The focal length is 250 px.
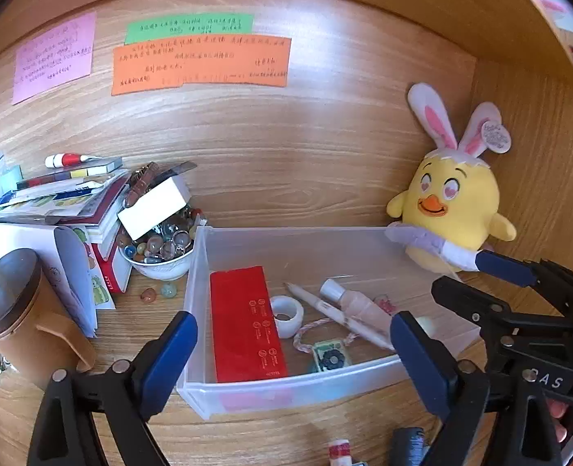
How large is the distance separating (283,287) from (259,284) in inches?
2.00

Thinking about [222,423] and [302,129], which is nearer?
[222,423]

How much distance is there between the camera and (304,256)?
27.5cm

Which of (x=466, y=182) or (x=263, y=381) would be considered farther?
(x=466, y=182)

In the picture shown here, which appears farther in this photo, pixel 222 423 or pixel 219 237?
pixel 219 237

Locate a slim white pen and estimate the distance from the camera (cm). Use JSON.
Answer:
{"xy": [335, 314], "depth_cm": 23.3}

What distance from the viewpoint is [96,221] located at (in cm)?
17.7

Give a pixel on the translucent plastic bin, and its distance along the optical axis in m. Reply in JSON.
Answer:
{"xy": [294, 393], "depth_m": 0.138}

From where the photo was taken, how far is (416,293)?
0.950 feet

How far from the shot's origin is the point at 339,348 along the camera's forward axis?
18.5 cm

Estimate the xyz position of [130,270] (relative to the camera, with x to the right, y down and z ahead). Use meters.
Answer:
(-0.192, 0.043, 0.264)

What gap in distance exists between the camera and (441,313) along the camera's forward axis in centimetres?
26.0

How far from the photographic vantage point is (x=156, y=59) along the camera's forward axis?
0.659 ft

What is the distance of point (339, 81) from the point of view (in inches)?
10.56

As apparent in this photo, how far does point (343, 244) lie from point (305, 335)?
10.9 centimetres

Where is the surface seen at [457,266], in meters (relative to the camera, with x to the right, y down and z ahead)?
(0.205, 0.038, 0.248)

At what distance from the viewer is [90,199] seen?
0.552ft

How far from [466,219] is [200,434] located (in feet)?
1.175

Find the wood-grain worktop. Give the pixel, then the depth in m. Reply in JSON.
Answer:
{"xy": [254, 442], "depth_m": 0.142}

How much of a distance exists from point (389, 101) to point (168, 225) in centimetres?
32.7

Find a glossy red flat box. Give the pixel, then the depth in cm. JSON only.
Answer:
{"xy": [247, 324], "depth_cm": 19.8}
